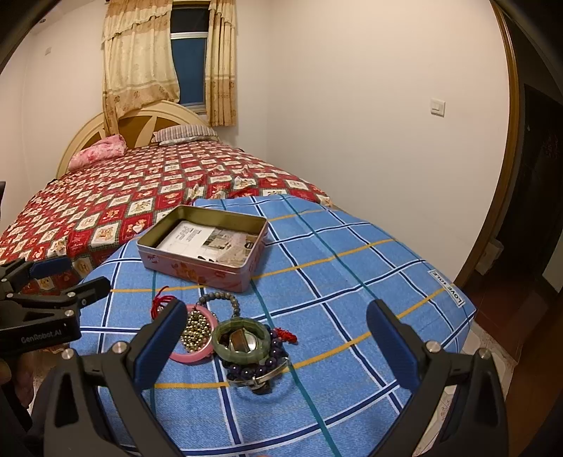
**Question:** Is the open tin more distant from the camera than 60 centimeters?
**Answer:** no

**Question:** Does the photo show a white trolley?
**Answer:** no

